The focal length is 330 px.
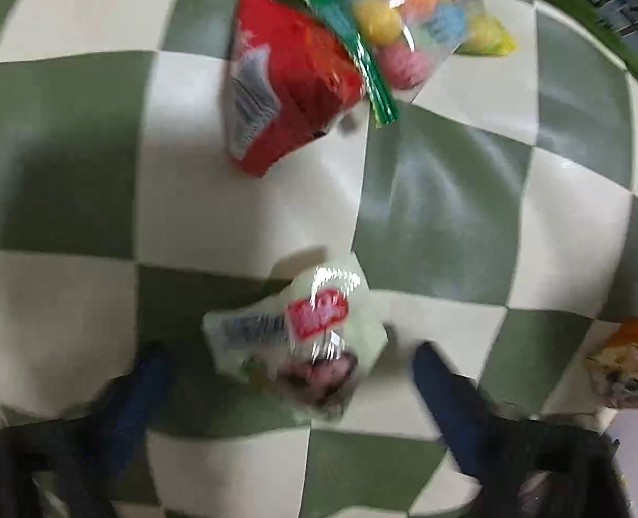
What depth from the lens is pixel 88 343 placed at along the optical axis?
0.094 meters

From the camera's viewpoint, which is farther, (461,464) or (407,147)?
(407,147)

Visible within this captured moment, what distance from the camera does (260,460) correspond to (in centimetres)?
12.5

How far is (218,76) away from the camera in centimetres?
8.3

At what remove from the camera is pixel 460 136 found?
10.5 centimetres

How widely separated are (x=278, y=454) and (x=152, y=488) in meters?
0.068

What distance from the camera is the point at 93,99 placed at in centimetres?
7.5

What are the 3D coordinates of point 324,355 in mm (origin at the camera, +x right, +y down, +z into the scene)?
(2, 30, 99)

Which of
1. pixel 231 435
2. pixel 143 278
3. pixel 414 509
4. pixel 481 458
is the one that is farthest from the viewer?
pixel 414 509

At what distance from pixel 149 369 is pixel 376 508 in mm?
159

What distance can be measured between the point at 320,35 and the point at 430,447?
18.2 cm

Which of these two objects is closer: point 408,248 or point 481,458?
point 481,458

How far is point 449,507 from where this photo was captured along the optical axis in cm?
16.4

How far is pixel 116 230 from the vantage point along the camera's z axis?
89mm

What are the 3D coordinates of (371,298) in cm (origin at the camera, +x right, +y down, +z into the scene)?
(1.8, 1.4, 11.3)

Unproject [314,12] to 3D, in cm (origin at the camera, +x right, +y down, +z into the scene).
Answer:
(0.0, -7.2, 7.6)

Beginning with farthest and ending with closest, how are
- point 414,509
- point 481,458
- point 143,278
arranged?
point 414,509
point 143,278
point 481,458

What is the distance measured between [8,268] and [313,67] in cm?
12.0

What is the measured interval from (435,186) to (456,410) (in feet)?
0.239

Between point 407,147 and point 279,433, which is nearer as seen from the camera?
point 407,147

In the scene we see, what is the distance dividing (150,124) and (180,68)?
0.020m

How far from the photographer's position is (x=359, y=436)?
133 mm

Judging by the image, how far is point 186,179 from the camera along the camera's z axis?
9.0 centimetres
